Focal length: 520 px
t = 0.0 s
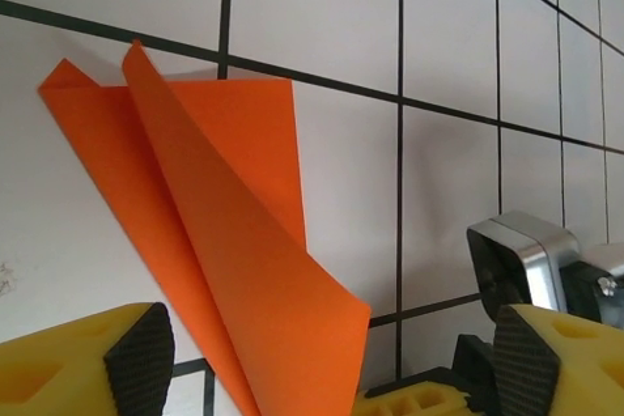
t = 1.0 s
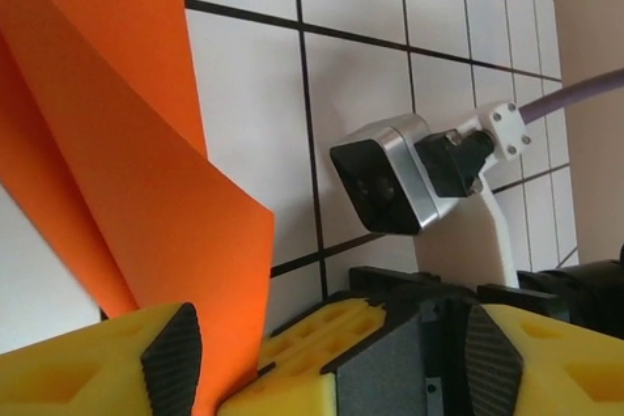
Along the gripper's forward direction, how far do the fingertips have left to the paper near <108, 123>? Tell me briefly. About 5.0 cm, forward only.
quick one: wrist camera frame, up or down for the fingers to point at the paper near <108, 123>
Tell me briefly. Up, in the image.
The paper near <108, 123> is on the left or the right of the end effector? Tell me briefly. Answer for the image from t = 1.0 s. My answer: left.
